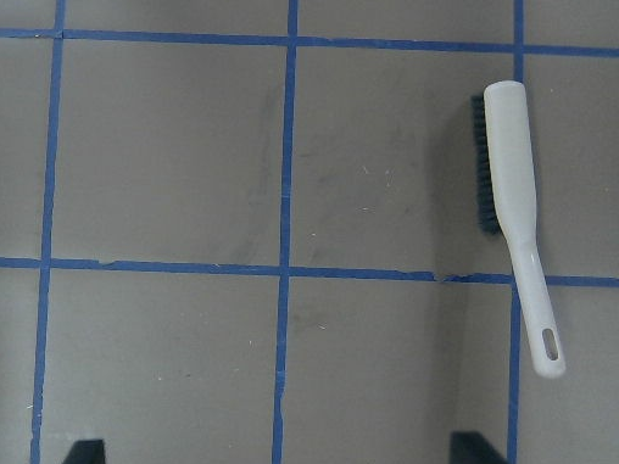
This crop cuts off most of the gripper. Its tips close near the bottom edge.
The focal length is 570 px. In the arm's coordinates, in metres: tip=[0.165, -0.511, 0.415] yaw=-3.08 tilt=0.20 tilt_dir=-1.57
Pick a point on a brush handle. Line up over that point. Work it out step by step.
Brush handle: at (528, 270)
Going straight down, the gripper lands at: (243, 342)
Error right in the image ≈ 0.254 m
Error up in the image ≈ 0.062 m
Image right, in the arm's axes = (cos(yaw), sin(yaw)) = (cos(-3.08), sin(-3.08)) = (-0.998, -0.062)
Image up, in the arm's axes = (-sin(yaw), cos(yaw)) = (0.062, -0.998)
Move = error right × image right + error up × image up = 0.254 × (-0.998, -0.062) + 0.062 × (0.062, -0.998) = (-0.250, -0.078) m
Target = tip + move = (0.165, -0.511) + (-0.250, -0.078) = (-0.085, -0.589) m
Length of the move = √((-0.250)² + (-0.078)²) = 0.262 m
Lined up to begin with (within 0.02 m)? 0.262 ≥ 0.02, so no
